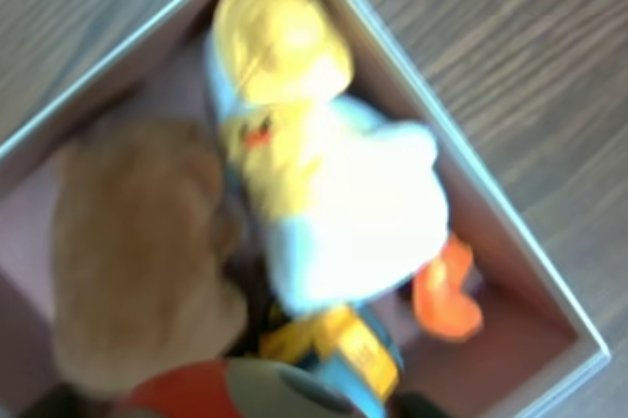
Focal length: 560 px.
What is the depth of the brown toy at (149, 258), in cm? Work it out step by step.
True span ≈ 6.4 cm
Opposite edges: (53, 260), (226, 257)
Apparent span = √((226 − 53)² + (260 − 257)²) = 173 px
Depth = focal length × true span / apparent span = 560 × 6.4 / 173 = 20.7 cm
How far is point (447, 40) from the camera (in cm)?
26.7
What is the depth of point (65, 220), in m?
0.20
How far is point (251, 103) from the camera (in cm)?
20.4
